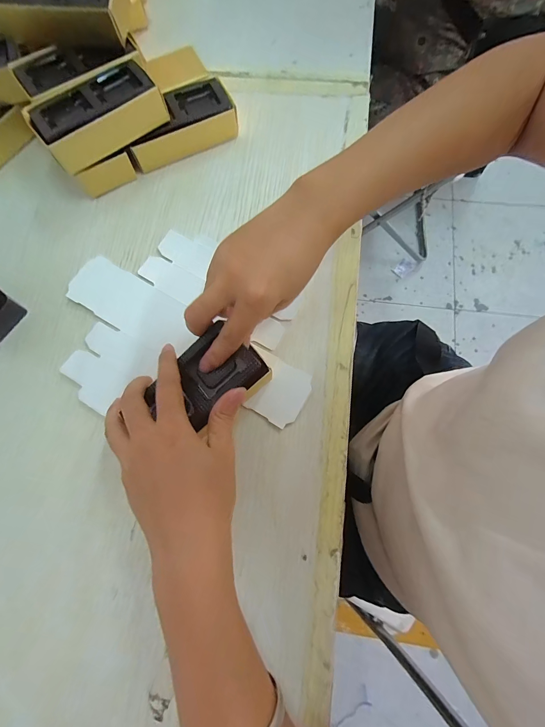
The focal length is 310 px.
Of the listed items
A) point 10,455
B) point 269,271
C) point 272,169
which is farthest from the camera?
point 272,169

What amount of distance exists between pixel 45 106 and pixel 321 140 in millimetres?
271

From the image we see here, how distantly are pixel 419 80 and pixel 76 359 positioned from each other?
77.8 cm

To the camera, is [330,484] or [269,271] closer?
[269,271]

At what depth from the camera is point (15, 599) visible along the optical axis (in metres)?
0.235

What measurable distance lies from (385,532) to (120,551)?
24.4 centimetres

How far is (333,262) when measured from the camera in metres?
0.304

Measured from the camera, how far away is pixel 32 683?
224 mm

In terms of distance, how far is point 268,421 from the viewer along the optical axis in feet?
0.882

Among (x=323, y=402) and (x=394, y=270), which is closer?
(x=323, y=402)

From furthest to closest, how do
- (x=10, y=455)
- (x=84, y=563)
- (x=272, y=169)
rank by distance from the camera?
(x=272, y=169) → (x=10, y=455) → (x=84, y=563)

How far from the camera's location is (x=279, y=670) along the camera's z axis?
0.229m

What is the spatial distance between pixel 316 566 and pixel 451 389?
21.9cm

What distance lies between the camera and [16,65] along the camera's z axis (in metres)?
0.300

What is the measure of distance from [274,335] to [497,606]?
9.01 inches

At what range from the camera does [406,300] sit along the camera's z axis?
1065mm

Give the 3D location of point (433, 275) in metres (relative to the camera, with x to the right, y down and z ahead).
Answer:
(0.565, -0.308, 1.091)

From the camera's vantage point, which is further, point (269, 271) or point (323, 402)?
point (323, 402)

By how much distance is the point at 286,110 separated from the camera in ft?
1.158

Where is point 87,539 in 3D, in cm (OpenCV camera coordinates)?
(-14.8, 14.0, 24.8)

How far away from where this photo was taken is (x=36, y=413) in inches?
11.02

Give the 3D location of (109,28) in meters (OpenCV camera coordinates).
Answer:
(-0.152, -0.312, 0.290)

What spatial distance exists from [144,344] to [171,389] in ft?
0.310
